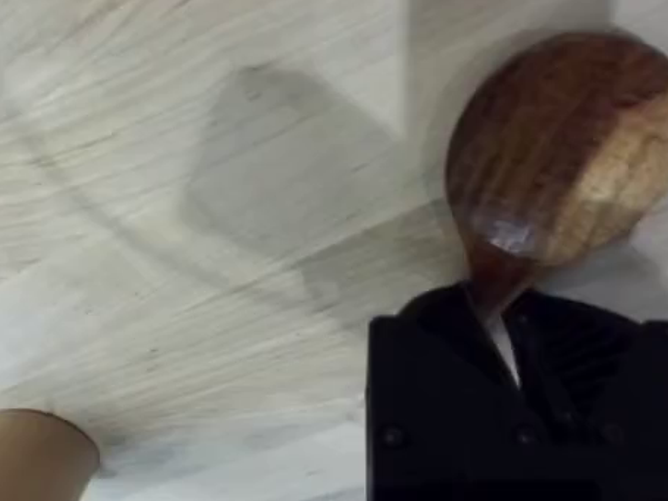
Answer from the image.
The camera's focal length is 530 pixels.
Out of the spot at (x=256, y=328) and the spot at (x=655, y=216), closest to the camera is the spot at (x=655, y=216).
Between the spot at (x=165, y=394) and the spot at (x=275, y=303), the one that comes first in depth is the spot at (x=275, y=303).
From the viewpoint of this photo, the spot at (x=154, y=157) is 189 mm away.
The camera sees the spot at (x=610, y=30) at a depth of 152 mm.
